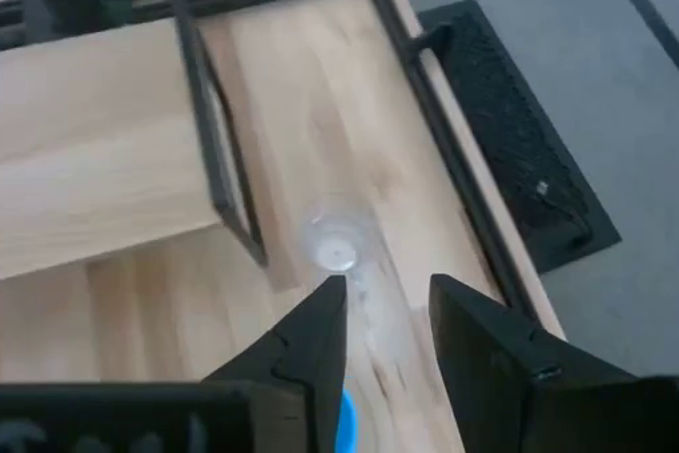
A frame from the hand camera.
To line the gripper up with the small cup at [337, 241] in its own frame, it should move 0.021 meters to the left and 0.133 meters down.
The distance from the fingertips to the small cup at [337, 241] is 0.352 meters.
